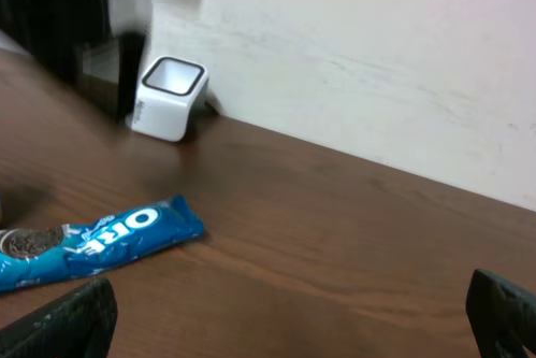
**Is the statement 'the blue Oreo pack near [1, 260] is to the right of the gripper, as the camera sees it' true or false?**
False.

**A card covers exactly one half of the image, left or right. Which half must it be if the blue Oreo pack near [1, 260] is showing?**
Right.

